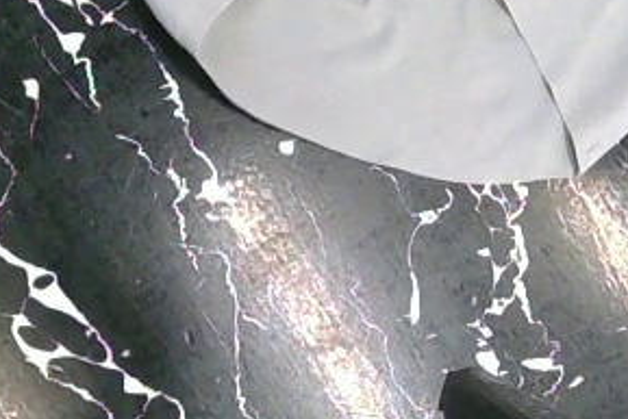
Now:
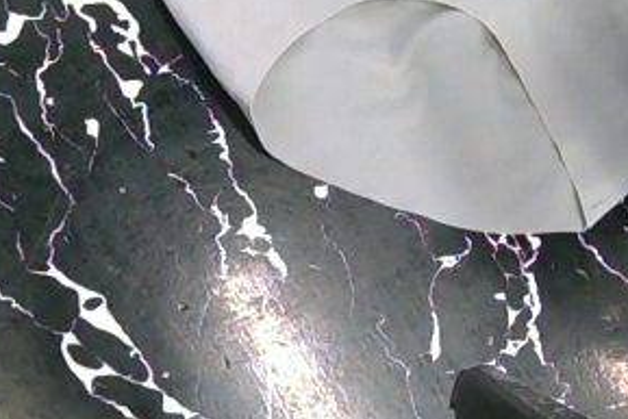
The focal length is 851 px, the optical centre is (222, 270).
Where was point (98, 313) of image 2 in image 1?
[50, 292]
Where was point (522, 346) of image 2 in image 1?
[508, 304]
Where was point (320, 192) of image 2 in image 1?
[286, 148]
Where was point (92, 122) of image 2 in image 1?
[31, 82]
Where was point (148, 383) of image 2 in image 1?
[108, 363]
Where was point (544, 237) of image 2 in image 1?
[532, 185]
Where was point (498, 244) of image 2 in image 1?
[482, 195]
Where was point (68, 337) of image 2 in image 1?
[19, 319]
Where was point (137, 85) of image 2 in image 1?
[79, 38]
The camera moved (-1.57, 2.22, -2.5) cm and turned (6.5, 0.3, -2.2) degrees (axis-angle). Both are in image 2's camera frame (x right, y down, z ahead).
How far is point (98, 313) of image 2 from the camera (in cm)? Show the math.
Same point in image 1: (50, 292)
Lens distortion: small
With the camera's turn undone = (50, 292) rotated by (-6.5, -0.3, 2.2) degrees = (41, 383)
Shift in y = 383 - 313 = 70 px
Pixels from centre = 383 - 270 = 113 px
Depth = (focal length * move down - pixels from centre * move ahead) / shift = (851 * 2.22 - 113 * (-2.5)) / 70 = (1889.22 - (-282.5)) / 70 = 2171.72 / 70 = 31.0 cm
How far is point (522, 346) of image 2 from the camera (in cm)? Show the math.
Same point in image 1: (508, 304)
Lens distortion: small
With the camera's turn undone = (508, 304) rotated by (-6.5, -0.3, 2.2) degrees = (503, 412)
Shift in y = 412 - 346 = 66 px
Pixels from centre = 412 - 270 = 142 px
Depth = (focal length * move down - pixels from centre * move ahead) / shift = (851 * 2.22 - 142 * (-2.5)) / 66 = (1889.22 - (-355)) / 66 = 2244.22 / 66 = 34.0 cm
